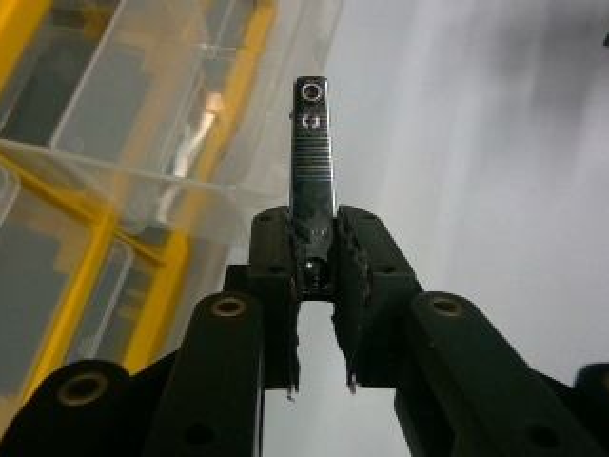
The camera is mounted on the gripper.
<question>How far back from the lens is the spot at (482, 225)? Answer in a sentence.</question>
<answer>From the viewpoint of this photo, the spot at (482, 225) is 32.0 cm away.</answer>
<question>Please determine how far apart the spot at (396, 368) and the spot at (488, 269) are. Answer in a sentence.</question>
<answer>distance from the spot at (396, 368) to the spot at (488, 269) is roughly 25.8 cm</answer>
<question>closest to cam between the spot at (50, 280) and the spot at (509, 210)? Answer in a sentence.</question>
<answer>Out of the spot at (50, 280) and the spot at (509, 210), closest to the camera is the spot at (50, 280).</answer>
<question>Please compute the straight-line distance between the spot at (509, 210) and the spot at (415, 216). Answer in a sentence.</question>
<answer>The estimated distance from the spot at (415, 216) to the spot at (509, 210) is 6.9 cm.</answer>
